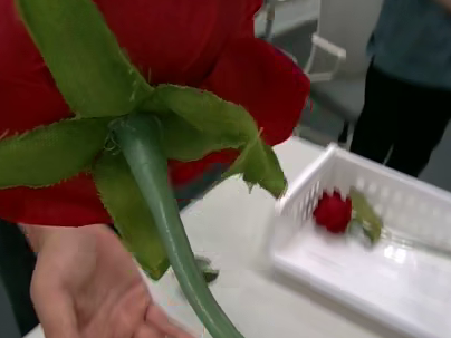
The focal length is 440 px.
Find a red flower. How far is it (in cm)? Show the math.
Pixel: (334, 212)
Edge pixels: (318, 203), (350, 219)
Size in the image = sqrt((350 - 318)^2 + (219 - 203)^2) = 36 px
Actual size ≈ 6.4 cm
Distance from the camera = focal length * actual size / size in the image = 440 * 6.4 / 36 = 78.2 cm
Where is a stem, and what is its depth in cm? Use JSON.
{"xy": [140, 139], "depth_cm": 7.8}
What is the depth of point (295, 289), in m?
0.706
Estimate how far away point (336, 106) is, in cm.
194.1
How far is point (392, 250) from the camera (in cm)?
80.4
